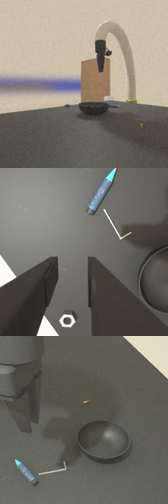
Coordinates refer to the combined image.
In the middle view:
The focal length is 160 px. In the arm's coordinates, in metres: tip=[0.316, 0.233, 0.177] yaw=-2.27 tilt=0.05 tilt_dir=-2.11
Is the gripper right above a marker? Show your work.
Marker: at (100, 193)
Where the gripper would land: (76, 224)
Error right in the picture ≈ 0.049 m
Error up in the picture ≈ 0.063 m
Picture right, in the arm's axes = (cos(yaw), sin(yaw)) = (cos(-2.27), sin(-2.27)) = (-0.644, -0.765)
Picture up, in the arm's axes = (-sin(yaw), cos(yaw)) = (0.765, -0.644)
Move = error right × picture right + error up × picture up = 0.049 × (-0.644, -0.765) + 0.063 × (0.765, -0.644) = (0.017, -0.078) m
New position = tip + move = (0.316, 0.233) + (0.017, -0.078) = (0.333, 0.155) m
Distance to move = √(0.017² + (-0.078)²) = 0.080 m
Lined up (within 0.02 m)? 0.080 ≥ 0.02, so no
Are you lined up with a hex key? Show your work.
Hex key: at (114, 226)
Where the gripper would land: (76, 224)
Error right in the picture ≈ 0.081 m
Error up in the picture ≈ -0.004 m
Picture right, in the arm's axes = (cos(yaw), sin(yaw)) = (cos(-2.27), sin(-2.27)) = (-0.644, -0.765)
Picture up, in the arm's axes = (-sin(yaw), cos(yaw)) = (0.765, -0.644)
Move = error right × picture right + error up × picture up = 0.081 × (-0.644, -0.765) + (-0.004) × (0.765, -0.644) = (-0.055, -0.059) m
New position = tip + move = (0.316, 0.233) + (-0.055, -0.059) = (0.261, 0.174) m
Distance to move = √((-0.055)² + (-0.059)²) = 0.081 m
Lined up (within 0.02 m)? 0.081 ≥ 0.02, so no
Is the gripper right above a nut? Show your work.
Nut: at (67, 322)
Where the gripper would land: (76, 224)
Error right in the picture ≈ -0.023 m
Error up in the picture ≈ -0.228 m
Picture right, in the arm's axes = (cos(yaw), sin(yaw)) = (cos(-2.27), sin(-2.27)) = (-0.644, -0.765)
Picture up, in the arm's axes = (-sin(yaw), cos(yaw)) = (0.765, -0.644)
Move = error right × picture right + error up × picture up = -0.023 × (-0.644, -0.765) + (-0.228) × (0.765, -0.644) = (-0.160, 0.164) m
New position = tip + move = (0.316, 0.233) + (-0.160, 0.164) = (0.156, 0.397) m
Distance to move = √((-0.160)² + 0.164²) = 0.229 m
Lined up (within 0.02 m)? 0.229 ≥ 0.02, so no
